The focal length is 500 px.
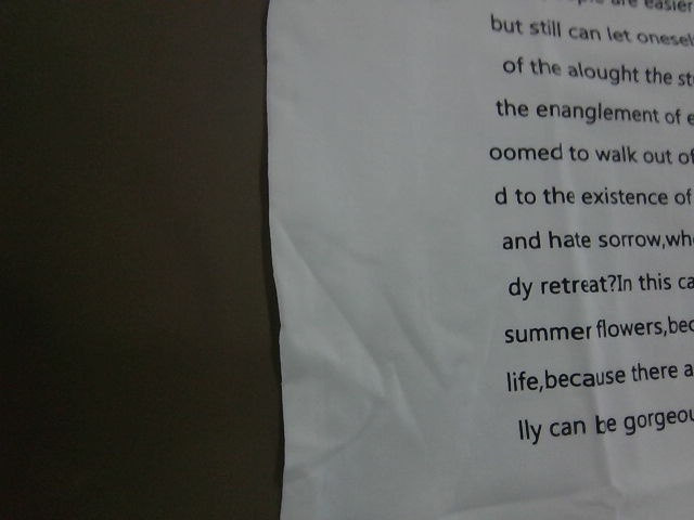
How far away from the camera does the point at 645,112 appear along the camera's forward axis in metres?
0.252

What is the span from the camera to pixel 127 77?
0.678 ft

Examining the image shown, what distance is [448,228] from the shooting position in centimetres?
22.3

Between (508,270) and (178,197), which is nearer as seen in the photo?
(178,197)

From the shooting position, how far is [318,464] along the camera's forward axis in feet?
0.668

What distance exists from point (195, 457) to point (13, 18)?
0.189 meters

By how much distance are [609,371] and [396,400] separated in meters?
0.104

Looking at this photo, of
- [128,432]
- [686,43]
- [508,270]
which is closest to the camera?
[128,432]

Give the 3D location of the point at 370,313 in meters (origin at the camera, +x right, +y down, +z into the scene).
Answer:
(0.010, 0.021, 0.213)

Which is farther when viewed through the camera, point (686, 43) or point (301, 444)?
point (686, 43)

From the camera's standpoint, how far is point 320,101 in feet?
0.711

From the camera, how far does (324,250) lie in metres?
0.211

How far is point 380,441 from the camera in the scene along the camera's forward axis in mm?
210

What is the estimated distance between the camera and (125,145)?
0.670 feet

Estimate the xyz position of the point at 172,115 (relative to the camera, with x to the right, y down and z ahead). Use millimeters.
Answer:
(-72, -61, 209)

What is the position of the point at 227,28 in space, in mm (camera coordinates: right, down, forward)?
(-52, -101, 217)

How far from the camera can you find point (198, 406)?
0.201 meters

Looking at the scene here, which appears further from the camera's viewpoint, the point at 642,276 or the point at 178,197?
the point at 642,276

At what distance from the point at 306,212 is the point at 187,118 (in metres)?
0.063

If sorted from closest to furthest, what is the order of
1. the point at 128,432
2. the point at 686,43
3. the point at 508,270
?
the point at 128,432 → the point at 508,270 → the point at 686,43

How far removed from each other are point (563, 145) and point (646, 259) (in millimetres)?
69

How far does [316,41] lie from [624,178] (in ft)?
0.526

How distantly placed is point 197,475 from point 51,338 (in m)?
0.077
